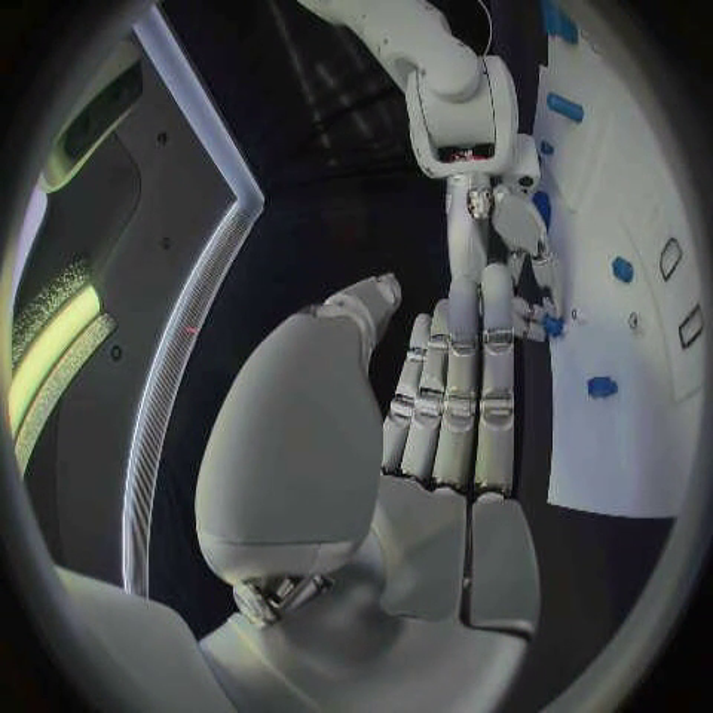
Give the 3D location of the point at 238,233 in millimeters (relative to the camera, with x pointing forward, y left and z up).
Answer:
(1189, 865, 706)

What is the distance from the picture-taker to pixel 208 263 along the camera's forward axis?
40.83 inches

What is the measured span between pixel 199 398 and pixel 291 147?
1.457 meters

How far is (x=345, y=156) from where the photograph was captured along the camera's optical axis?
1081 mm

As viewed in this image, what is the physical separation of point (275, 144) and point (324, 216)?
0.752 metres

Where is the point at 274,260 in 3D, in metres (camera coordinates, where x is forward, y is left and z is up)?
(1.008, 0.470, 0.426)

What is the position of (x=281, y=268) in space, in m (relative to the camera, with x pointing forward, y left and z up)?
(0.961, 0.402, 0.369)

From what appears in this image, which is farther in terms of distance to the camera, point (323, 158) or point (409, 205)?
point (323, 158)

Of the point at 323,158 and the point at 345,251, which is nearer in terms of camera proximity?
the point at 345,251

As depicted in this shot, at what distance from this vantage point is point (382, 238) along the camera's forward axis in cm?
81.7

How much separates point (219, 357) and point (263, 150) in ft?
4.148

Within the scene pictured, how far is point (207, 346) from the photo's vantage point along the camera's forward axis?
3.120 feet

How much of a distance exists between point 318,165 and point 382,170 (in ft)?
1.566

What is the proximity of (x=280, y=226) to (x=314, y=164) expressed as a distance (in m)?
0.468

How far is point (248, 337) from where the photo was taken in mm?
858

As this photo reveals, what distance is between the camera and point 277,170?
1228 millimetres

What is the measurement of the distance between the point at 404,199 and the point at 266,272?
30.80 inches

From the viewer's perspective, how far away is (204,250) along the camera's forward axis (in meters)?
1.021

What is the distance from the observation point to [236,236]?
1.182m

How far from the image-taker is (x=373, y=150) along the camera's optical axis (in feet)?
3.300
